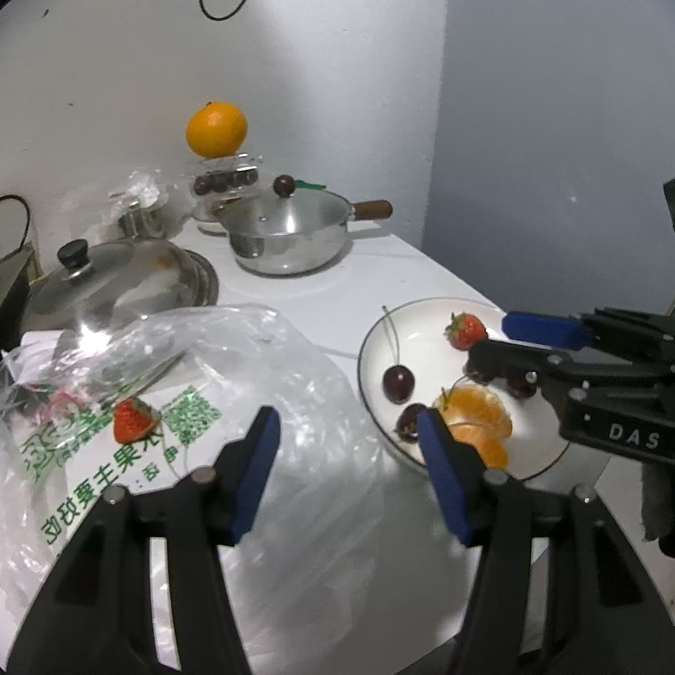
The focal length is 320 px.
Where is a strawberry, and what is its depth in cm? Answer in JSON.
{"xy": [465, 331], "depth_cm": 26.7}
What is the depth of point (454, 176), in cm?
50.2
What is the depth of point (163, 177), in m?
0.40
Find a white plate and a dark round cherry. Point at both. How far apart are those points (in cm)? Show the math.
White plate: pixel (534, 446), depth ≈ 20.2 cm
Dark round cherry: pixel (399, 380), depth ≈ 22.6 cm
Gap across the image ≈ 11.8 cm
Depth gap = 22.6 - 20.2 = 2.4 cm
Straight-line distance = √(gap across the image² + depth gap²) = √(11.8² + 2.4²) = 12.0 cm
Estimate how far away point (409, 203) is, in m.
0.82
